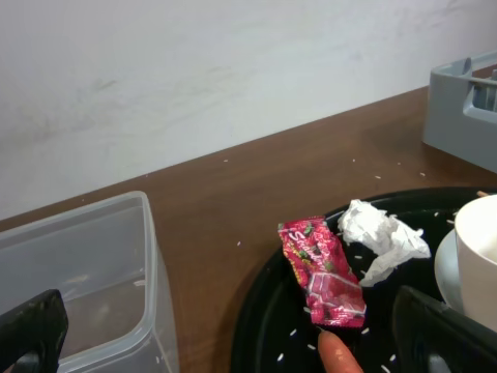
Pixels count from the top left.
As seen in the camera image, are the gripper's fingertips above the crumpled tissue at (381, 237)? No.
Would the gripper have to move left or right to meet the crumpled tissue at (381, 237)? Right.
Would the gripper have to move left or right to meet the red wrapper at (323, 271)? Right.
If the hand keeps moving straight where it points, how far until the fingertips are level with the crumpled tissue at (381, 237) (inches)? 7.6 inches.
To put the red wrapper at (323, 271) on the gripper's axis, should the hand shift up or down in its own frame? Down.
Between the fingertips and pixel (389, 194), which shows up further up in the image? Pixel (389, 194).
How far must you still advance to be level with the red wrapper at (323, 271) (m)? 0.171 metres.
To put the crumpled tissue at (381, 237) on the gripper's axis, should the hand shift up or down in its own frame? Down.
